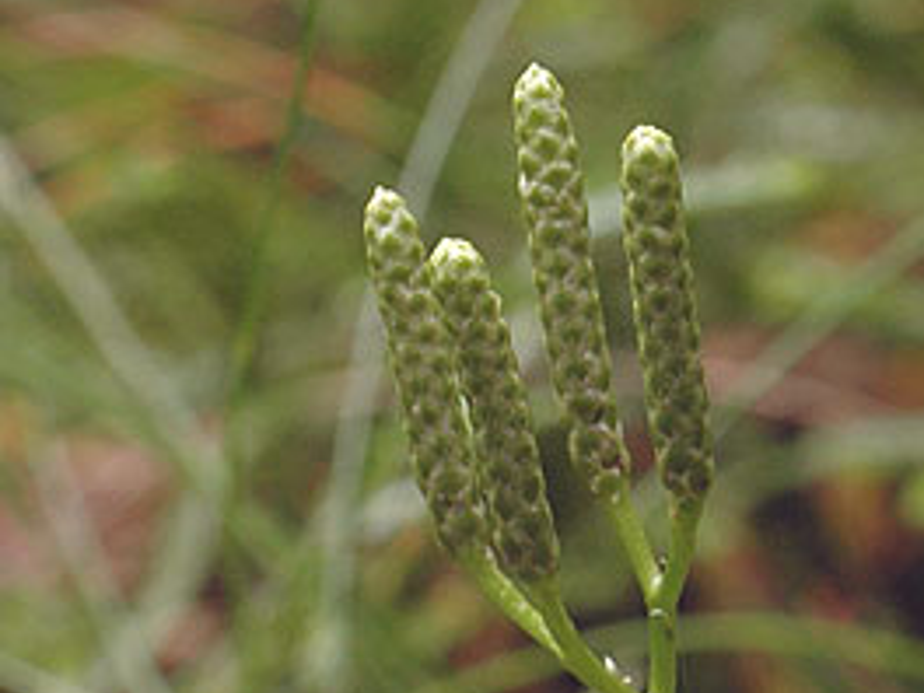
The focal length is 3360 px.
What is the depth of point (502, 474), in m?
0.172
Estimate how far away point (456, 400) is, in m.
0.174
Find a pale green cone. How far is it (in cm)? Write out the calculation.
Location: (568, 278)
Edges: (533, 64), (603, 491)
Apparent size = sqrt((603 - 533)^2 + (491 - 64)^2) = 433 px
Real size ≈ 2.2 cm
Distance from the camera = focal length * real size / apparent size = 3360 * 2.2 / 433 = 17.1 cm
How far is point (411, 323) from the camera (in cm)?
17.2
